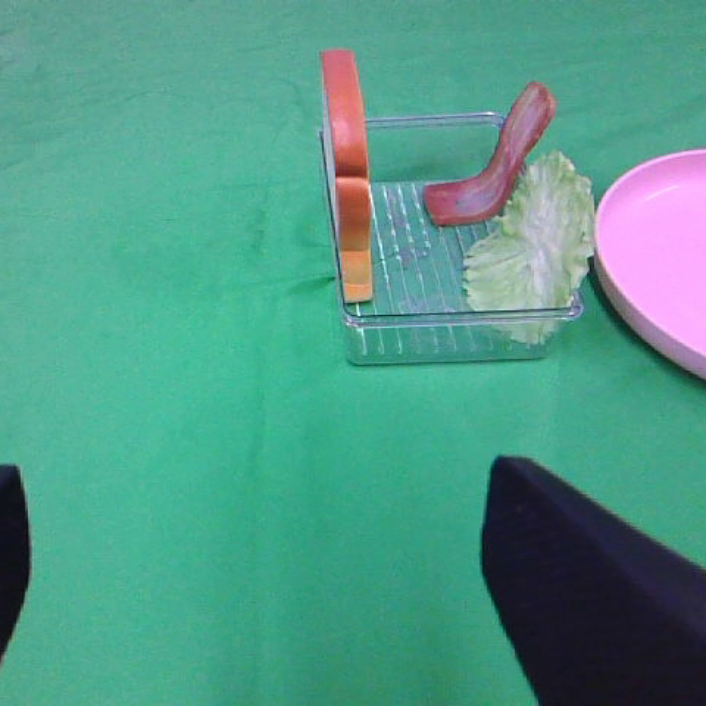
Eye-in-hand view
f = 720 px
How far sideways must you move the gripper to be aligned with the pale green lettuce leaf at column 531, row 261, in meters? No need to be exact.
0.18 right
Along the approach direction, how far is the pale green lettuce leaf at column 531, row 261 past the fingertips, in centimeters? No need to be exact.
34
